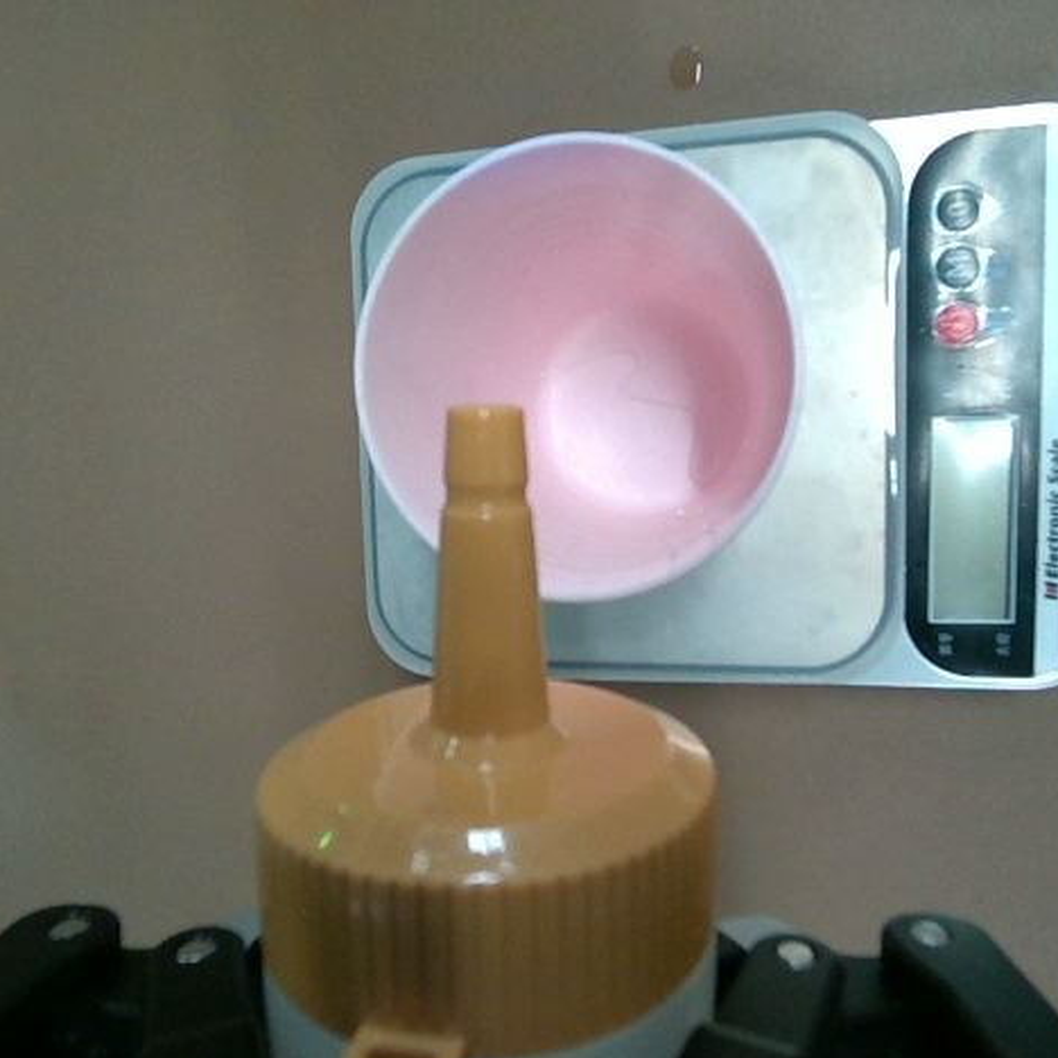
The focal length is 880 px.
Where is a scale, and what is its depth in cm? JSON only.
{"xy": [930, 536], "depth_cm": 23.1}
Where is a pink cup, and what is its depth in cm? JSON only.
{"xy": [579, 281], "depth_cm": 19.3}
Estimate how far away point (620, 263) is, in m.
0.187
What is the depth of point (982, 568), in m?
0.229
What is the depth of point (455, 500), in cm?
9.3
